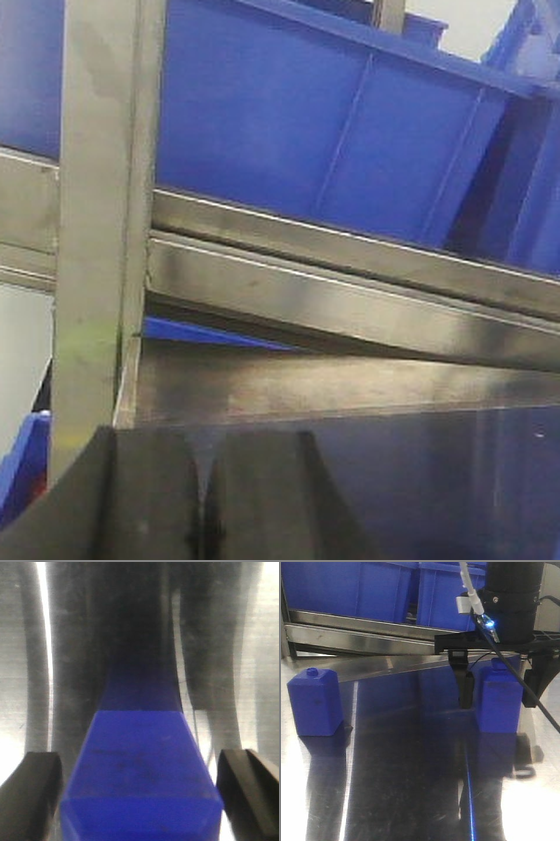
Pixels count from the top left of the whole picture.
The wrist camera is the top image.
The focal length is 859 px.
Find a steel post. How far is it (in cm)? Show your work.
Location: (108, 167)
Edge pixels: (59, 191), (152, 197)
Apparent size = √((152 - 59)² + (197 - 191)²) = 93 px
True size ≈ 6.4 cm
Depth = focal length × true size / apparent size = 859 × 6.4 / 93 = 59.1 cm
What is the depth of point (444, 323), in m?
0.640
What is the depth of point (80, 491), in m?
0.099
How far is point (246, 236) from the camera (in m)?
0.650
